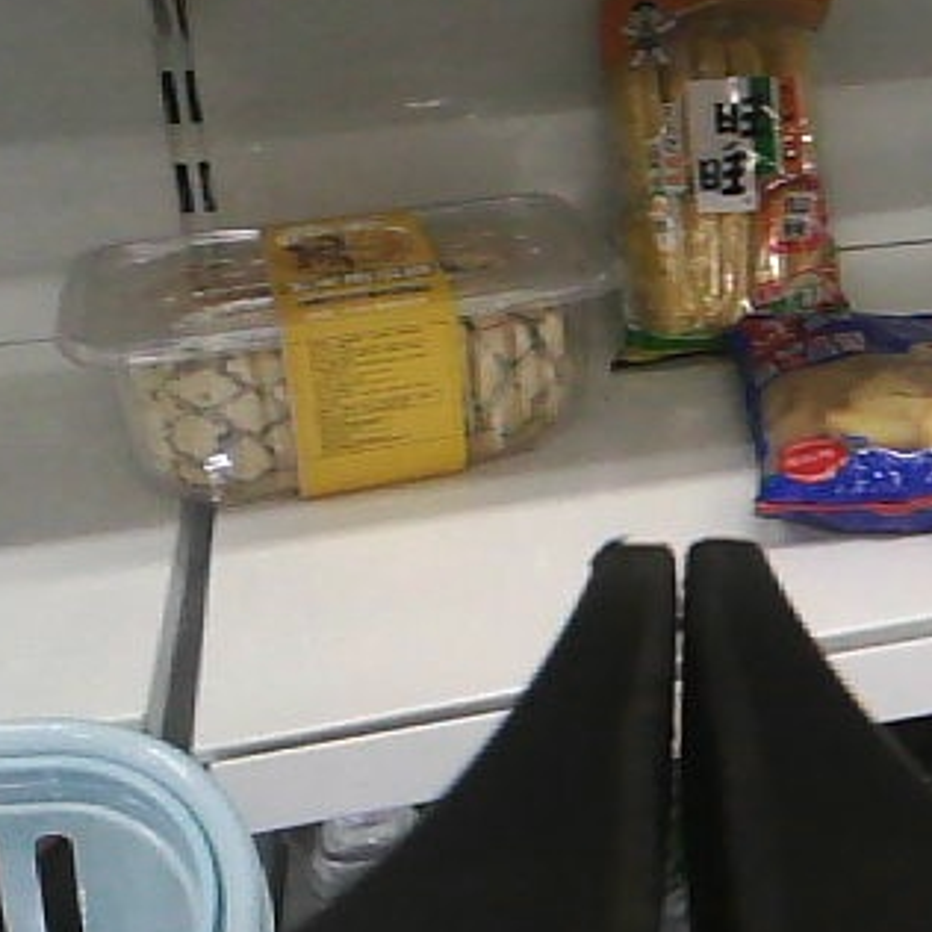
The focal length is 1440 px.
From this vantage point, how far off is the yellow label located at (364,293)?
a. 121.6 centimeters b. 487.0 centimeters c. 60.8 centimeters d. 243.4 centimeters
c
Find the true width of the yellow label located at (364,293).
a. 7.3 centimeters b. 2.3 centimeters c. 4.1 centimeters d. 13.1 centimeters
a
